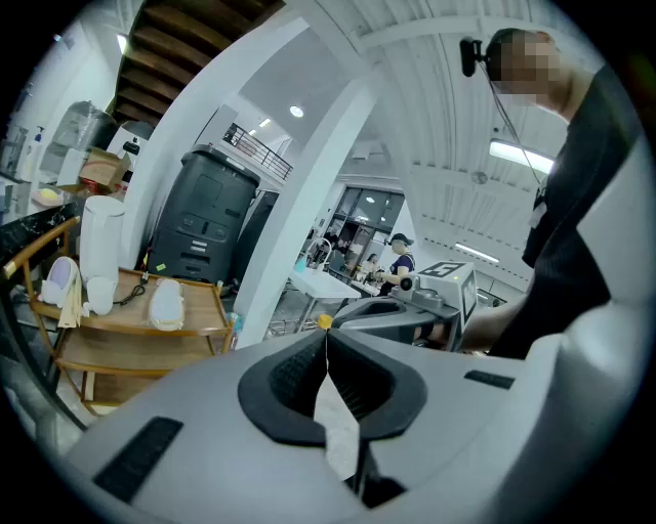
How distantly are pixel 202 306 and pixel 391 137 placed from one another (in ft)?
8.420

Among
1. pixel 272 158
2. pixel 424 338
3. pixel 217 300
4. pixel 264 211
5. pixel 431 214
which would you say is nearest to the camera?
pixel 424 338

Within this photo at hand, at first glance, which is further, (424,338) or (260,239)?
(260,239)

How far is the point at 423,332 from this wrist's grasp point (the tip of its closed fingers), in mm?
112

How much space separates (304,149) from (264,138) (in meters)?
5.616

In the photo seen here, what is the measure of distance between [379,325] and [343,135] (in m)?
1.249

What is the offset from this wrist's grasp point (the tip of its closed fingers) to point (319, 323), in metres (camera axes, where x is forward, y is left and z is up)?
(1.566, 0.086, -0.704)

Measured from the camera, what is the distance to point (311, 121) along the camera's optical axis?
3.670 m

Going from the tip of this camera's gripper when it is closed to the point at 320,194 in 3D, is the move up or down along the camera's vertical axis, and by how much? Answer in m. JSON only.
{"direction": "up", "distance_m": 0.481}

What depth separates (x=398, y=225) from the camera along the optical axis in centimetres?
539.5

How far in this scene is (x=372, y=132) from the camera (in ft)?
11.106

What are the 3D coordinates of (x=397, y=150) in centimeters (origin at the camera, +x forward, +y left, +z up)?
(188.0, -104.1, 157.2)

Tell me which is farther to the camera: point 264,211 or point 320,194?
point 264,211

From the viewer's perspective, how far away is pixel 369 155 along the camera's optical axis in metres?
4.409

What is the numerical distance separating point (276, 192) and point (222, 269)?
0.809 m

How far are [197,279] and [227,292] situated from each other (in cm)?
29.1

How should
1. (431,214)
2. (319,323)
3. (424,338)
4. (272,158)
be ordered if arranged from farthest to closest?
(272,158) → (431,214) → (319,323) → (424,338)

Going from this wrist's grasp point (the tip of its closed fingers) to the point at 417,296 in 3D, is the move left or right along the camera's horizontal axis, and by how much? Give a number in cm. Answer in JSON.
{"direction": "right", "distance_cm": 10.4}

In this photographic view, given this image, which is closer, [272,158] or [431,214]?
[431,214]

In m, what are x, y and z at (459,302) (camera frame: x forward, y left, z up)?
(0.133, -0.144, -0.048)

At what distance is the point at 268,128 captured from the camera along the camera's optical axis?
4.345m

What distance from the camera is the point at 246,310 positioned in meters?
0.961

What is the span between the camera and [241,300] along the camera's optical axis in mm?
1032

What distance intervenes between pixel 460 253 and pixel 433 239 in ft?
3.513

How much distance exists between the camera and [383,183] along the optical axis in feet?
17.514

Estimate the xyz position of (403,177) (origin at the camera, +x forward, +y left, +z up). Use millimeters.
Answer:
(2367, -1354, 1413)

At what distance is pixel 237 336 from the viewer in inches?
36.70
